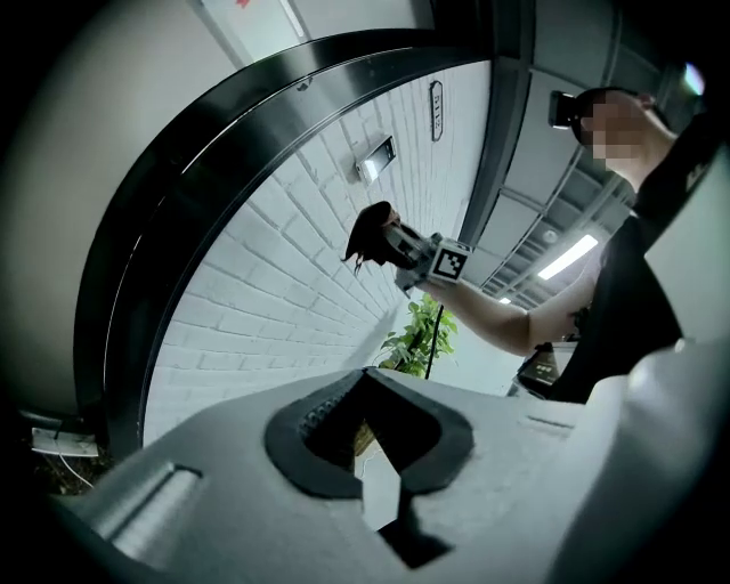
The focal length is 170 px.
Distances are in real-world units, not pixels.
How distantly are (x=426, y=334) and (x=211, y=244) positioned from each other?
1570mm

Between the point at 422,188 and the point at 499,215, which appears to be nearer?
the point at 422,188

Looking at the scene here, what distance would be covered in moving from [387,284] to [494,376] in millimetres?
4002

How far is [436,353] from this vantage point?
4.470 ft

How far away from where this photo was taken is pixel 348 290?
27.05 inches

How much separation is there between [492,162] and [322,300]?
2653mm

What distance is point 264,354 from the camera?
462mm

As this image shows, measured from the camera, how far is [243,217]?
24.9cm

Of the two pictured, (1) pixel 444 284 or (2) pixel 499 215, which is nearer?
(1) pixel 444 284

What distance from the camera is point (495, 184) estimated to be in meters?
1.728

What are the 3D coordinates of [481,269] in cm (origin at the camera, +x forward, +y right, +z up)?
(316.0, 239.1, 43.7)

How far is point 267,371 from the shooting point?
20.20 inches

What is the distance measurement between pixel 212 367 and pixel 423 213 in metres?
1.137

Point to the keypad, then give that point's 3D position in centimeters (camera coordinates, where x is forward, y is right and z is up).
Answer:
[375, 157], at (38.2, 2.5, 34.6)

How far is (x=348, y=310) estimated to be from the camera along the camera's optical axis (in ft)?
2.570

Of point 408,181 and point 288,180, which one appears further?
point 408,181

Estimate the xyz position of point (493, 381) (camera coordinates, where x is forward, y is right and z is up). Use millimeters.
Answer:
(3090, 2857, -2046)

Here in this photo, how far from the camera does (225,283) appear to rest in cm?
27.7
